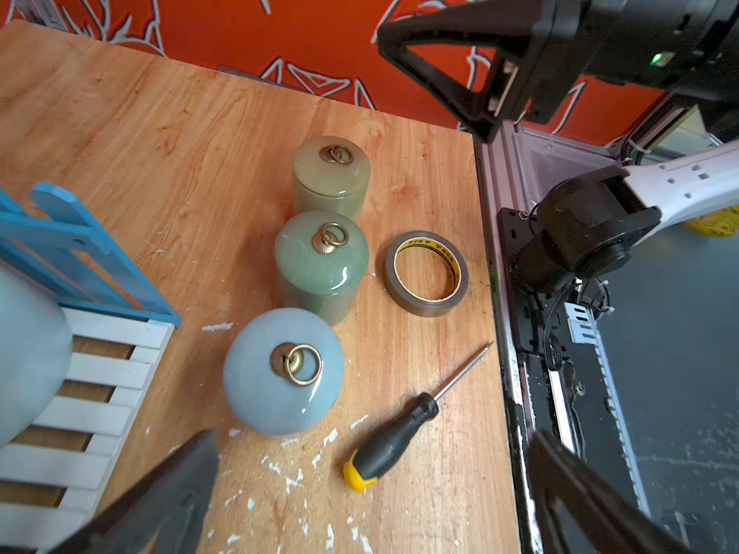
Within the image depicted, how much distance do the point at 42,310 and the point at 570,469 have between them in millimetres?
301

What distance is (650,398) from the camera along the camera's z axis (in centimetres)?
35.8

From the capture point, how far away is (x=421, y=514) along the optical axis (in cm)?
26.4

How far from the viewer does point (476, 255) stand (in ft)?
1.325

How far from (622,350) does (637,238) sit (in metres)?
0.162

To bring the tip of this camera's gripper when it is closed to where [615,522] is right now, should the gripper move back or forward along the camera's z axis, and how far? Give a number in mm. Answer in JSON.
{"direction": "back", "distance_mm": 37}

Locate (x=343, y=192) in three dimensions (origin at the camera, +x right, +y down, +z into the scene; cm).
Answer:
(-2.5, -7.7, 29.8)

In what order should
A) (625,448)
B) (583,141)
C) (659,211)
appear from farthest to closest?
(583,141)
(625,448)
(659,211)

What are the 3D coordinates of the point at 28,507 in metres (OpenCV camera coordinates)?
(-0.226, 0.143, 0.209)

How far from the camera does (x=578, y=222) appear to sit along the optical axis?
0.288m

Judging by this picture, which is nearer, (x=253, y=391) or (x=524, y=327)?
(x=253, y=391)

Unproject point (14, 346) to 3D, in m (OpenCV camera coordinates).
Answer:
(-0.214, 0.039, 0.188)

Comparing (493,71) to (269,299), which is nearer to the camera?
(493,71)

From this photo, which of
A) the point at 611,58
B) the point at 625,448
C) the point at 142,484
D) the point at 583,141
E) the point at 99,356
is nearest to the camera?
the point at 142,484

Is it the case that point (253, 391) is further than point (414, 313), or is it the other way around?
point (414, 313)

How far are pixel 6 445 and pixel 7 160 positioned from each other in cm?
29.0

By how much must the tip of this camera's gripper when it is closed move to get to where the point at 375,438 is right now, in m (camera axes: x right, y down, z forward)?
(0.005, 0.077, 0.163)

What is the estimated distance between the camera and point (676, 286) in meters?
0.451

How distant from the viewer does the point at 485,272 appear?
15.45 inches

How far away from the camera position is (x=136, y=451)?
0.245 meters

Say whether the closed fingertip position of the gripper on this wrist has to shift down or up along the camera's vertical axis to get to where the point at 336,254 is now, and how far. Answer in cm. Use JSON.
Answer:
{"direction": "up", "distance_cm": 6.5}

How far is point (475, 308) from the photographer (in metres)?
0.366

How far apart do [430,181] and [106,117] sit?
43.1cm

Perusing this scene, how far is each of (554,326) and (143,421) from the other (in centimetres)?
41.8

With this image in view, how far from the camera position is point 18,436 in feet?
0.746

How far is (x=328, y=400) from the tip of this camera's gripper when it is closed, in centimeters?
12.0

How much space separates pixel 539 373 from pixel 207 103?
54.3 cm
